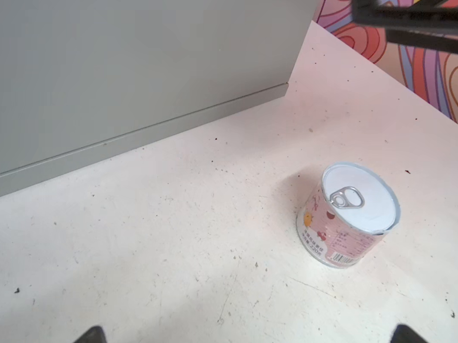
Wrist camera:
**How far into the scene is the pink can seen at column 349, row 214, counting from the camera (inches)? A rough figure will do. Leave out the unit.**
9

